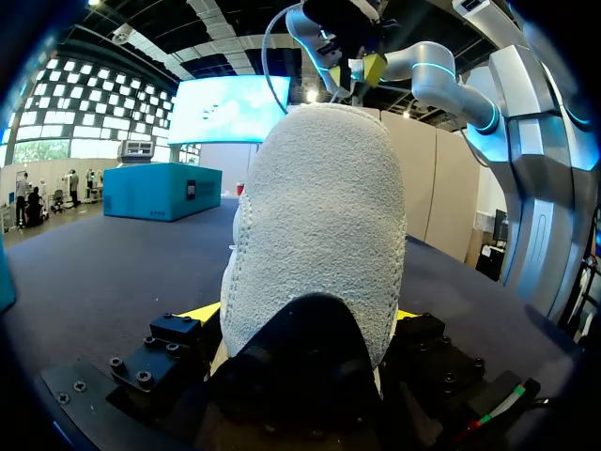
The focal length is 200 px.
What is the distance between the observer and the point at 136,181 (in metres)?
0.368

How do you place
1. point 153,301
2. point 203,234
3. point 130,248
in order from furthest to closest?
point 203,234, point 130,248, point 153,301

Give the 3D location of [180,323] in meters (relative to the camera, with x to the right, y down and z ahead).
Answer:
(-0.048, 0.038, 0.064)

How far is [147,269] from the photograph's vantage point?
0.585ft

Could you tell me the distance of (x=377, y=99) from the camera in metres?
4.057

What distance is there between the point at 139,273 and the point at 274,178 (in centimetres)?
20.4

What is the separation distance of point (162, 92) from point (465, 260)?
7.785 metres

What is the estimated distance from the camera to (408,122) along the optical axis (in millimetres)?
1858

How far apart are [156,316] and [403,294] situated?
237 millimetres

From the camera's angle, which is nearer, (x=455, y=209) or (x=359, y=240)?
(x=359, y=240)

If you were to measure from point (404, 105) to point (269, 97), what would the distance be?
14.263 feet

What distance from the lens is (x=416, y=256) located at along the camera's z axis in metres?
0.326

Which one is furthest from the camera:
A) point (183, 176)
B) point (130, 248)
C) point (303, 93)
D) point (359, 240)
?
point (303, 93)

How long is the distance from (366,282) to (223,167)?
274.1cm

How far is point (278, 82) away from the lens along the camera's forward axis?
132.7 centimetres

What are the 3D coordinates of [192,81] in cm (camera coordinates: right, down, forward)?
(-94.3, -132.6, 120.8)

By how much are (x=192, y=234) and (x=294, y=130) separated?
33.5 cm

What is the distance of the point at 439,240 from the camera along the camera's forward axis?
217.1 cm

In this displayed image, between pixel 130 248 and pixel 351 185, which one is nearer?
pixel 351 185

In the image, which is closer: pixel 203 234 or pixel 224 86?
pixel 203 234

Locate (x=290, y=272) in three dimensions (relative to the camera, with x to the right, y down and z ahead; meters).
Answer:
(-0.003, 0.013, 0.061)

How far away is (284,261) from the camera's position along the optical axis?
0.062 metres

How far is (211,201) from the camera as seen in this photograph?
0.646 m
